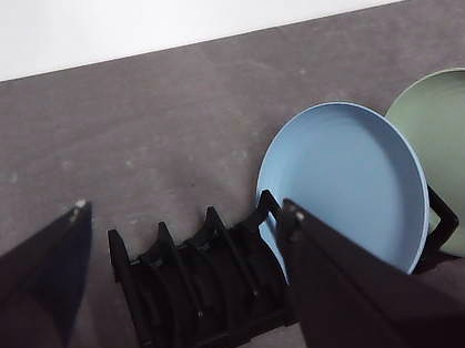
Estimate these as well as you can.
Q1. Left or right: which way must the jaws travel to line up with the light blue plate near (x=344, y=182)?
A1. Right

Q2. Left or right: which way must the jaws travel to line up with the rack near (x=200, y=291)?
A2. Right

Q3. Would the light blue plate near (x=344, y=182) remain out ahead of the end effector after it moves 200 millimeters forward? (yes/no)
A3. Yes

